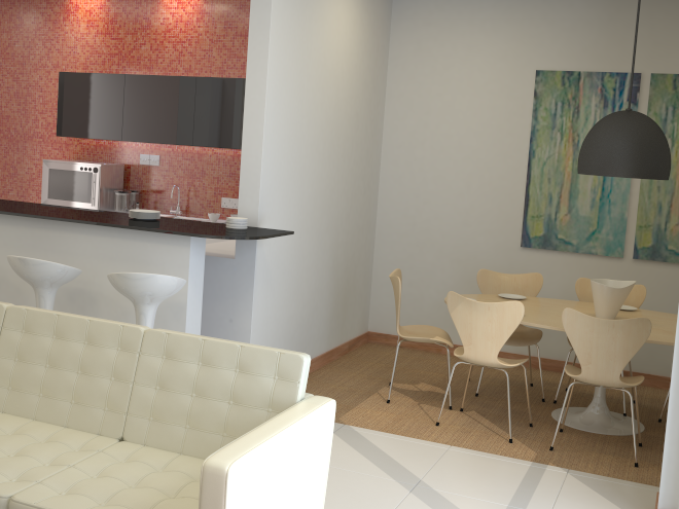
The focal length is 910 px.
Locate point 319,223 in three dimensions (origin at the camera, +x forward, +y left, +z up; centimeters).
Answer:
(707, 16, 24)

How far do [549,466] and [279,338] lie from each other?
2.10 metres

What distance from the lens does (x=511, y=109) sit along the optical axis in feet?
25.7

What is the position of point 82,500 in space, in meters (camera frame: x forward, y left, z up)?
(3.33, 0.94, -0.90)

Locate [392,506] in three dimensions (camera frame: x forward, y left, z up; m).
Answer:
(4.67, -0.26, -1.27)

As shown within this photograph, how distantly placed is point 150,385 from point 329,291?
3556mm

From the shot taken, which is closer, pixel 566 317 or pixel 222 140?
pixel 566 317

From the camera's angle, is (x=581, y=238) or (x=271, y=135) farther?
(x=581, y=238)

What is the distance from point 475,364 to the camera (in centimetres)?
607

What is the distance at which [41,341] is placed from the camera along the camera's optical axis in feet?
13.8

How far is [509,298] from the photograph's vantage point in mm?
6962

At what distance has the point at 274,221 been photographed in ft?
20.6

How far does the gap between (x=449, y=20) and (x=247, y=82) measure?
2691 millimetres

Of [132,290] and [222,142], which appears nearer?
[132,290]

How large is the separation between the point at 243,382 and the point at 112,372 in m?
0.65

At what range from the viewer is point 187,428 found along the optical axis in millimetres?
3881

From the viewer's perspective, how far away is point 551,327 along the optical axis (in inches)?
235

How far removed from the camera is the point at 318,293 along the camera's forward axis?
7.21 metres

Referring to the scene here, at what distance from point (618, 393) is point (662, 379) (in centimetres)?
50

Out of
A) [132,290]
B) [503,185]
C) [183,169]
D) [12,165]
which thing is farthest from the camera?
[12,165]

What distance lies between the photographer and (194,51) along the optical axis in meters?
8.89

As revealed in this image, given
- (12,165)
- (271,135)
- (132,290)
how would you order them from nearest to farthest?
(132,290) < (271,135) < (12,165)

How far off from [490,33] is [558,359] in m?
2.85
